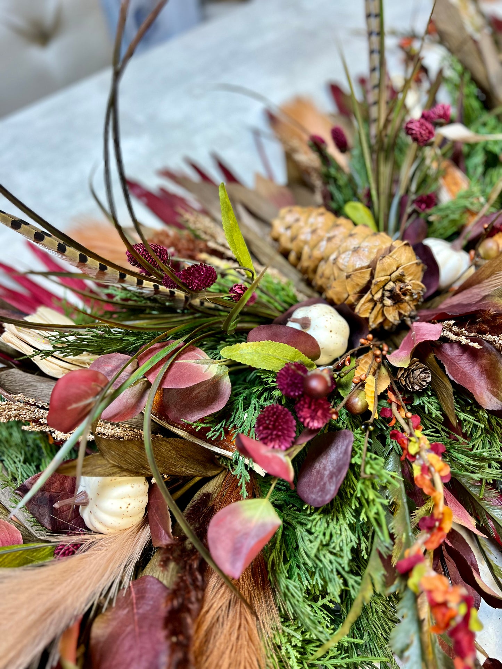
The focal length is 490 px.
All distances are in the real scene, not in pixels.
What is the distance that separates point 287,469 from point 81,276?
0.61 feet

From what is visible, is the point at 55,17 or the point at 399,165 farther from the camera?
the point at 55,17

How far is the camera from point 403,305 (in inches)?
18.6

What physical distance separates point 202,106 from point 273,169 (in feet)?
0.87

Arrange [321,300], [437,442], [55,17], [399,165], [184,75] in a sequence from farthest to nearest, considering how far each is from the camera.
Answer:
[55,17]
[184,75]
[399,165]
[321,300]
[437,442]

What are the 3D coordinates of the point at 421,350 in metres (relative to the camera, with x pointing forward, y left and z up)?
(0.45, -0.16, -0.02)

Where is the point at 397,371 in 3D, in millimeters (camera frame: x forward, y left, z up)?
(450, -135, -34)

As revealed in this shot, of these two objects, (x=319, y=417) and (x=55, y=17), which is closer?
(x=319, y=417)

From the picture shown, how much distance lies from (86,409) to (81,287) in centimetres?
36

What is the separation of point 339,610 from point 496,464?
0.63ft

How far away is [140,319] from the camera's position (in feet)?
1.68

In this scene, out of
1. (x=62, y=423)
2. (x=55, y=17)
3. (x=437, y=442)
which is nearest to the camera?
(x=62, y=423)

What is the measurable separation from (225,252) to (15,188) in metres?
0.58

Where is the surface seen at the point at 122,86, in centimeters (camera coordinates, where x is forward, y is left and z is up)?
(115, 30, 58)

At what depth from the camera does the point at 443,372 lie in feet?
1.43

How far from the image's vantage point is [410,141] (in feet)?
2.36

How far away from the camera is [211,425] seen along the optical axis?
1.41ft

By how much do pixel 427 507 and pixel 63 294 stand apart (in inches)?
23.7

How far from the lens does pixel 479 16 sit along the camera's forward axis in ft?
3.05

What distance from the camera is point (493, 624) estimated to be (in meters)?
0.43

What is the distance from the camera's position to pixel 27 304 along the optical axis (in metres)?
0.63

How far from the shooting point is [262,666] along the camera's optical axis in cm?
37

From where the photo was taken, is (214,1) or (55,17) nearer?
(55,17)
